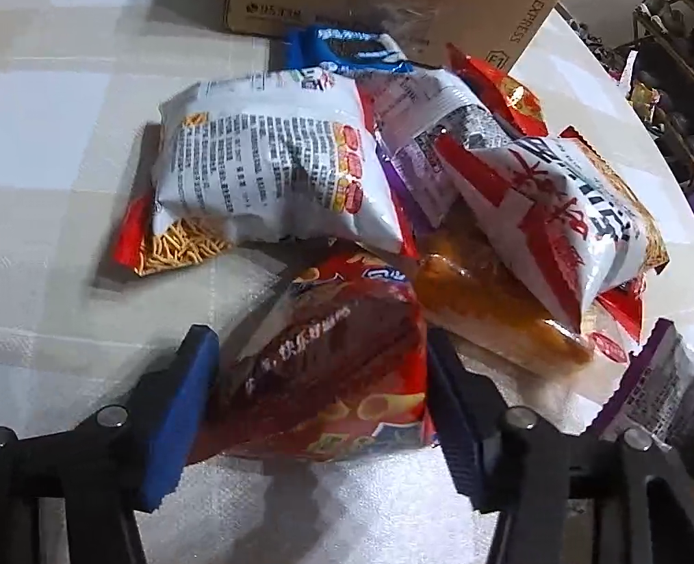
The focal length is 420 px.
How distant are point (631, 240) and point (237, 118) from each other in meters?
0.17

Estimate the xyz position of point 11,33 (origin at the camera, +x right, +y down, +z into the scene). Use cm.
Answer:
(-23.2, -16.5, 18.1)

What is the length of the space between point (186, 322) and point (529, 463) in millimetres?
127

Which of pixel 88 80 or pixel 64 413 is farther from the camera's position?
pixel 88 80

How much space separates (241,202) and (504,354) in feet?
0.43

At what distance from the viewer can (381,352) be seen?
100 millimetres

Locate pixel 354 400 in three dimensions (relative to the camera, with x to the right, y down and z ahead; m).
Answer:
(0.002, 0.029, 0.102)

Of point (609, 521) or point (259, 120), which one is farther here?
point (259, 120)

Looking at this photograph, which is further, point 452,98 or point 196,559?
point 452,98

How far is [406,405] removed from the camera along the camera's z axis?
10.5 centimetres

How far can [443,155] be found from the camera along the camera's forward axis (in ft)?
0.56

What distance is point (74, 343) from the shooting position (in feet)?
0.43

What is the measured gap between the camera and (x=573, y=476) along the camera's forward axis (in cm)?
7.1

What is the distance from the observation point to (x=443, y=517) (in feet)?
0.50

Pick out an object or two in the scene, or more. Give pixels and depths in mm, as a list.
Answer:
- red snack bag [329, 372]: 103 mm

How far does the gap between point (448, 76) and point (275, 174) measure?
118 mm

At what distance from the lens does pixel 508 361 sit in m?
0.19

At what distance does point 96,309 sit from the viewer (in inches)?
5.53
